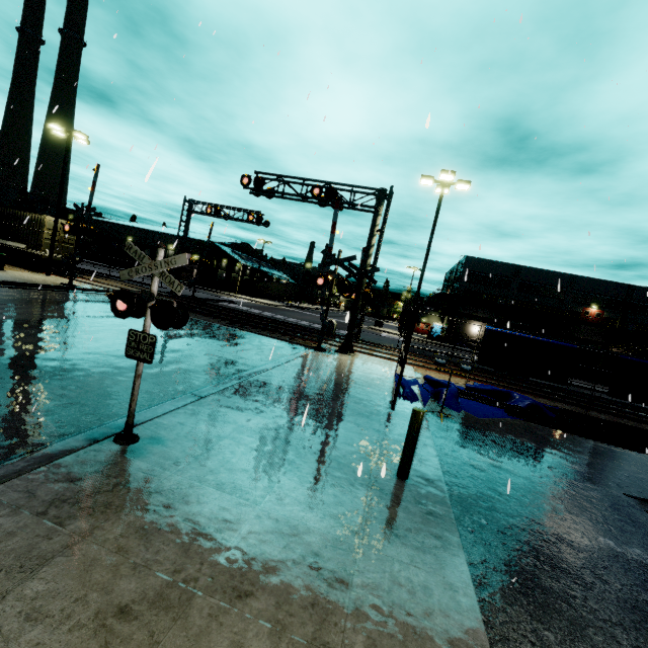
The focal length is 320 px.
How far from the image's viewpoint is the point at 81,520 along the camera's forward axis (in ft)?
10.5

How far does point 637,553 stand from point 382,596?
4823 millimetres

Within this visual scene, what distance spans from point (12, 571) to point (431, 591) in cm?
371

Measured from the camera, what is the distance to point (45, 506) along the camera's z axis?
128 inches

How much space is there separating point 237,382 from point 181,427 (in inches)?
119

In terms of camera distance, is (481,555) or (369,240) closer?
(481,555)

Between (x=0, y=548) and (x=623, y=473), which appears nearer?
(x=0, y=548)

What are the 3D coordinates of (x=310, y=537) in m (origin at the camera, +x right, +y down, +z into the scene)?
(-0.15, 2.40, 3.65)

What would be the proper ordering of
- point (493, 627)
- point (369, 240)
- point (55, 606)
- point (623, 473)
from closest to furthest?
point (55, 606) < point (493, 627) < point (623, 473) < point (369, 240)

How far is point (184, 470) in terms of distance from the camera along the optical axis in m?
4.35

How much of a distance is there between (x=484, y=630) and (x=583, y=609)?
5.55ft

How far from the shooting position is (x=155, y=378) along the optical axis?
27.2ft

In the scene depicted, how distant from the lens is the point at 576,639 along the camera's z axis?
10.7 feet

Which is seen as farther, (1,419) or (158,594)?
(1,419)

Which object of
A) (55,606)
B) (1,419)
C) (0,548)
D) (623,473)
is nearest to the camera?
(55,606)

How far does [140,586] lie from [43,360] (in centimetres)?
740

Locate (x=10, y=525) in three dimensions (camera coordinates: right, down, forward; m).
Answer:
(-2.87, 1.85, 2.97)

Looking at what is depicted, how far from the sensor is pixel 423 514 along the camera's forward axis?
4.55 meters

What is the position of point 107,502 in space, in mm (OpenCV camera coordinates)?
(-2334, 1929, 3498)

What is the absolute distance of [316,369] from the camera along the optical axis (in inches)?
481

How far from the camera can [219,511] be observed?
3729 mm

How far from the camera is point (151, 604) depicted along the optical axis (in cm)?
256

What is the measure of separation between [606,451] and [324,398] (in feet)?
30.9
